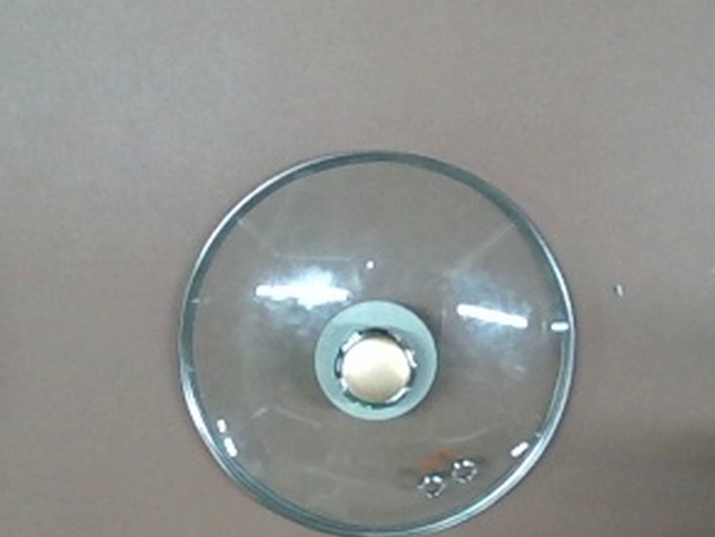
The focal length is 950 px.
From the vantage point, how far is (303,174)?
22.57 inches

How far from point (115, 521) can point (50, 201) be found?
0.205m

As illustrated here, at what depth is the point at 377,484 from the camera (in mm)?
586

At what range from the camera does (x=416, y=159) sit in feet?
1.870

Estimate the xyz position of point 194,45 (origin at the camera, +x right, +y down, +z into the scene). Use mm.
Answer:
(-96, -131, 569)

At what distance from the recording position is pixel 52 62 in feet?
1.878

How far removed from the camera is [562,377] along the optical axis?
0.576m

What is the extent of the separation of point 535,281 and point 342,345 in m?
0.129

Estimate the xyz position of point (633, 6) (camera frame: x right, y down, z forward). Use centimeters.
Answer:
(16.0, -15.2, 56.1)

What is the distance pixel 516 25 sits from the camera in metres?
0.563

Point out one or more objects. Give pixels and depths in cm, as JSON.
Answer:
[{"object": "lid", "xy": [377, 345], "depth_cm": 51.8}]

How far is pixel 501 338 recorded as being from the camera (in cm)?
57.7

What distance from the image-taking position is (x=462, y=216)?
572 mm

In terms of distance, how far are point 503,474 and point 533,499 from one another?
0.083ft

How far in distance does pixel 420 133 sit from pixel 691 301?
0.633ft
